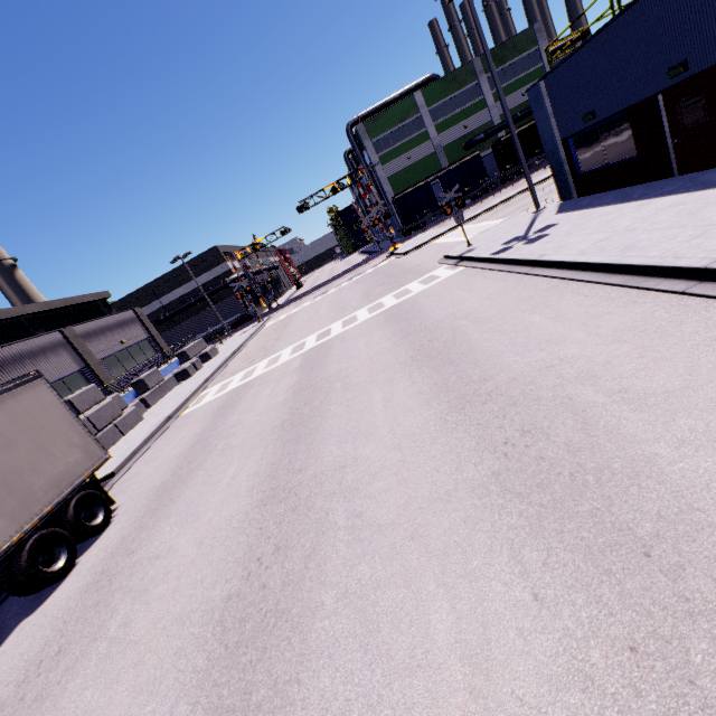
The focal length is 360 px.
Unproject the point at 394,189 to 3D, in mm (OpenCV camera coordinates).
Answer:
(4840, -22413, 47656)

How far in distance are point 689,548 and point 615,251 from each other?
7315 millimetres

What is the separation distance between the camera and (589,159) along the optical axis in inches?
566

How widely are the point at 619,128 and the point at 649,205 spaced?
476 cm

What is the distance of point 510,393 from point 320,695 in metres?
4.41

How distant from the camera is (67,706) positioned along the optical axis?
4.32 meters

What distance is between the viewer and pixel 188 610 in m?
4.79

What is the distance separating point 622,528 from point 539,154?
168 ft

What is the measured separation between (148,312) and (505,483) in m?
56.5

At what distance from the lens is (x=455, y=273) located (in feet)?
49.9

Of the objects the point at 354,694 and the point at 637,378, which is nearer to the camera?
the point at 354,694

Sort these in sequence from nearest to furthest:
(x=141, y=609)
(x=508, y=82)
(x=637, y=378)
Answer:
(x=637, y=378)
(x=141, y=609)
(x=508, y=82)

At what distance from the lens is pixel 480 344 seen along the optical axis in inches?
307

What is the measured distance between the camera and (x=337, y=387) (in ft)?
31.9

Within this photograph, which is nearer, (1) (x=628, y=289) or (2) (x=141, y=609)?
(2) (x=141, y=609)

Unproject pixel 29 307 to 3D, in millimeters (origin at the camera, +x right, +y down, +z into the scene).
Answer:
(-26670, -4135, 29078)

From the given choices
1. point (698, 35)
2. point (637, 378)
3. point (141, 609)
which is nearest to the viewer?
point (637, 378)

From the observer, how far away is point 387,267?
29.4 m

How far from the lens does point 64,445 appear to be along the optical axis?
28.4ft

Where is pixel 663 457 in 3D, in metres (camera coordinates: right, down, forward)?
(2.98, 0.96, 3.48)

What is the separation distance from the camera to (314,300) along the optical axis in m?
34.8

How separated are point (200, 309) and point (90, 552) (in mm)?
47206

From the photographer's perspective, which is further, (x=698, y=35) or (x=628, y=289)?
(x=698, y=35)
